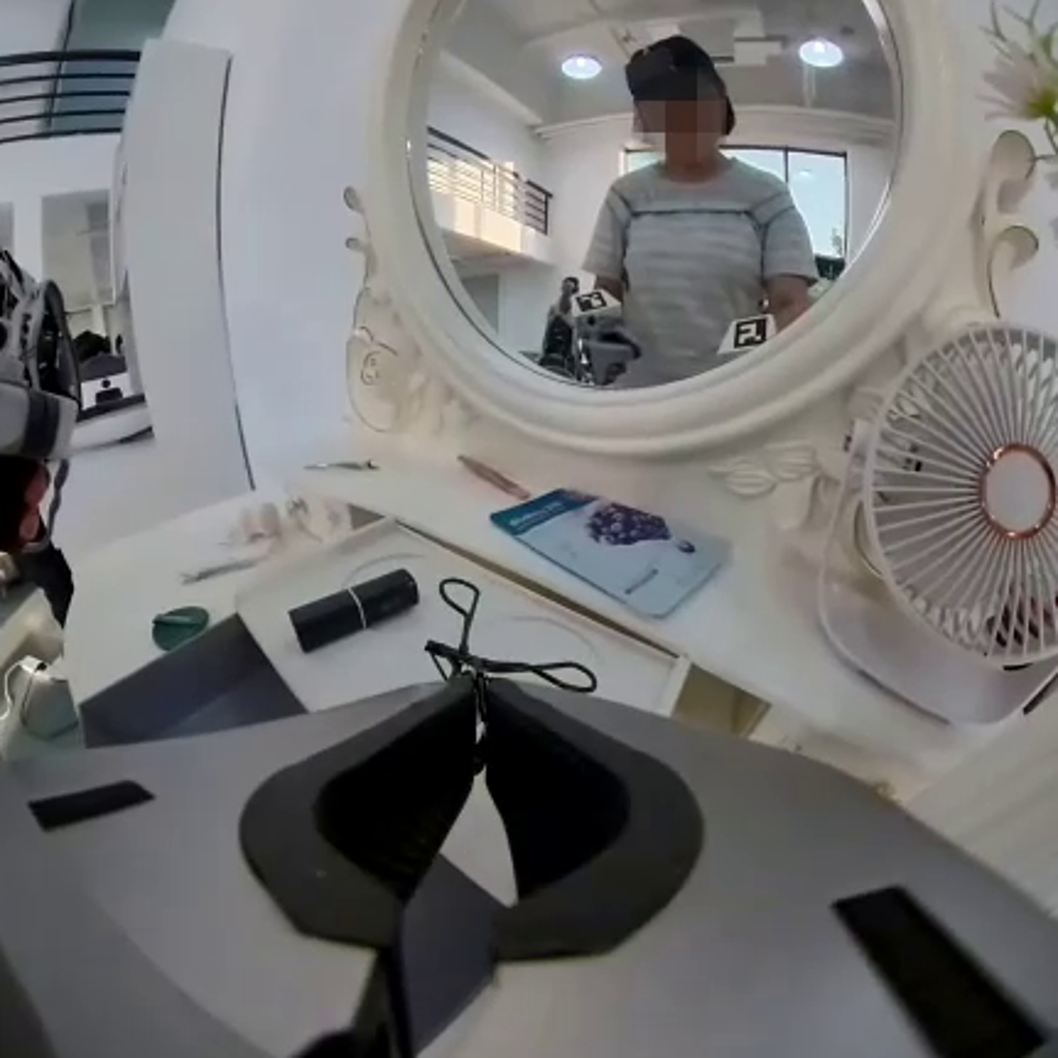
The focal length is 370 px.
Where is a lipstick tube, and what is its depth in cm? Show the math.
Position in the image: (357, 607)
Edge pixels: (294, 632), (416, 587)
Apparent size = sqrt((416 - 294)**2 + (632 - 587)**2) = 130 px
Physical size ~ 7.4 cm
Distance = focal length * physical size / apparent size = 370 * 7.4 / 130 = 21.1 cm
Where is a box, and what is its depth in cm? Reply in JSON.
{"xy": [278, 578], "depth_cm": 23.4}
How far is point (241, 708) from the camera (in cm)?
20.9
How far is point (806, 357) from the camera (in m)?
0.172
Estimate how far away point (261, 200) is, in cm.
57.9
